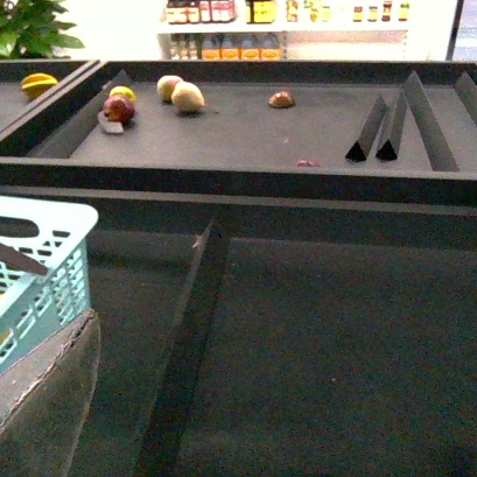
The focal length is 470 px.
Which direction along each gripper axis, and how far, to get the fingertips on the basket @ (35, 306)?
left by 22.9 centimeters / down by 23.7 centimeters / forward by 28.9 centimeters

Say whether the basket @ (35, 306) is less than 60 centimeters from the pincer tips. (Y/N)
Y

